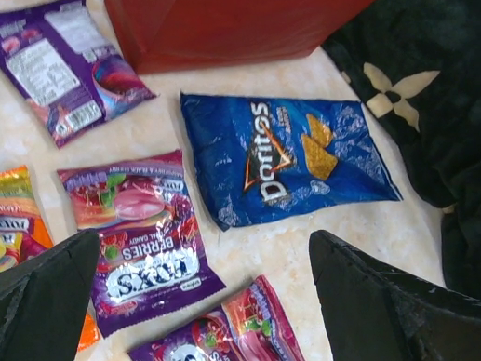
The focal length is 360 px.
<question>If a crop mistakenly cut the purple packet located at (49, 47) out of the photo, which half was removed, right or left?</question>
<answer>Left.</answer>
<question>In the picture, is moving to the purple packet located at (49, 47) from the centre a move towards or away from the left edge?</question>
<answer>Towards.</answer>
